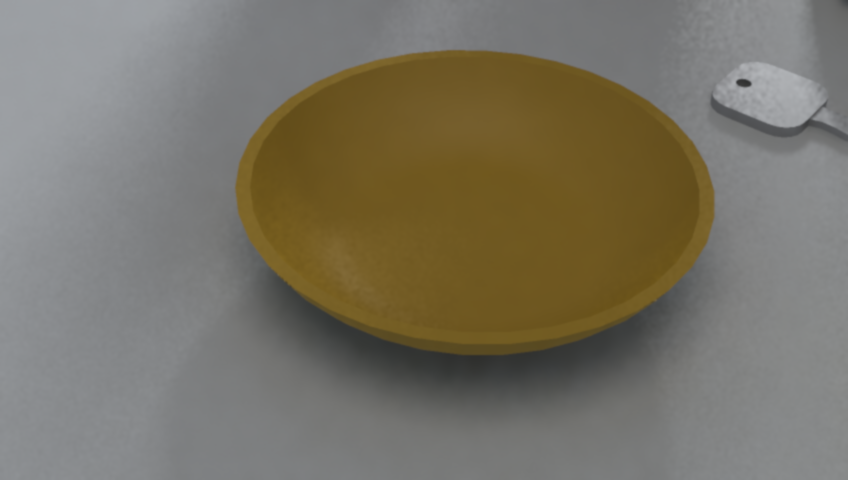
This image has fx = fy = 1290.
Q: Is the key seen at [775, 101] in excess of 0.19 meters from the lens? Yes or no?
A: Yes.
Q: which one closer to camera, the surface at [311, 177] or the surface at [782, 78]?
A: The surface at [311, 177].
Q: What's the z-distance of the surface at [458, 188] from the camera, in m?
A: 0.290 meters.
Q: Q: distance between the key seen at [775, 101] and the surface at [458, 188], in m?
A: 0.088 meters.
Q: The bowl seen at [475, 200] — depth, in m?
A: 0.286 meters.
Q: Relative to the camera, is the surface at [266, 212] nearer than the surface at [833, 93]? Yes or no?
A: Yes.
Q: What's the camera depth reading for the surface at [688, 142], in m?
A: 0.276 meters.
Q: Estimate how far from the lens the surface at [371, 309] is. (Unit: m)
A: 0.256 meters.
